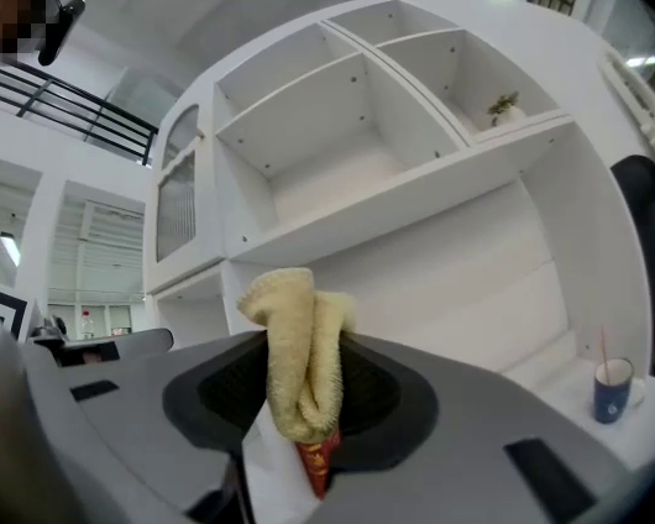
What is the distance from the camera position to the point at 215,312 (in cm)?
50.7

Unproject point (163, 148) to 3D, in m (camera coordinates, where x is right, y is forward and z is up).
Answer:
(-0.534, 0.406, 0.365)

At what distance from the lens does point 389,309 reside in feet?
1.48

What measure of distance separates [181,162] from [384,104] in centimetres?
52.5

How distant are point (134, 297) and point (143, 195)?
2341mm

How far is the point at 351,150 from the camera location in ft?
1.63

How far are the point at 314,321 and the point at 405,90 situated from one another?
1.217ft

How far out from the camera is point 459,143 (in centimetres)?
20.2

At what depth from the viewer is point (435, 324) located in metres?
0.42

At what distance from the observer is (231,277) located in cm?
28.3

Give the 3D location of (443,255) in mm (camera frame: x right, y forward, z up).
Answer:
(282, 425, 12)

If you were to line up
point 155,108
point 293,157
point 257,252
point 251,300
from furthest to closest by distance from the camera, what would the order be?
point 155,108 → point 293,157 → point 257,252 → point 251,300

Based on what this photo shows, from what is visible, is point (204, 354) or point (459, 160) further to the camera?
point (459, 160)

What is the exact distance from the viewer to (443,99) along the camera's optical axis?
411mm

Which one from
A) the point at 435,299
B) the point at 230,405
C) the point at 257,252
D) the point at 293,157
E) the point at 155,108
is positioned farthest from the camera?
the point at 155,108

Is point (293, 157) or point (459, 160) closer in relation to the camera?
point (459, 160)

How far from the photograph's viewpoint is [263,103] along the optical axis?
309 mm

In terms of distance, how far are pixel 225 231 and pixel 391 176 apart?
1.412 feet

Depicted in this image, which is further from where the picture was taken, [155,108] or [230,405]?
[155,108]

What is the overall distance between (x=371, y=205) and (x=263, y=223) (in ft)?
0.96

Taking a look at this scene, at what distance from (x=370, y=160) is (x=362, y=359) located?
534 millimetres

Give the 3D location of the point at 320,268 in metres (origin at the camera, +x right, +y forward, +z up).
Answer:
(-0.018, 0.514, -0.019)

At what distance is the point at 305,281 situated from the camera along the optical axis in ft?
0.31
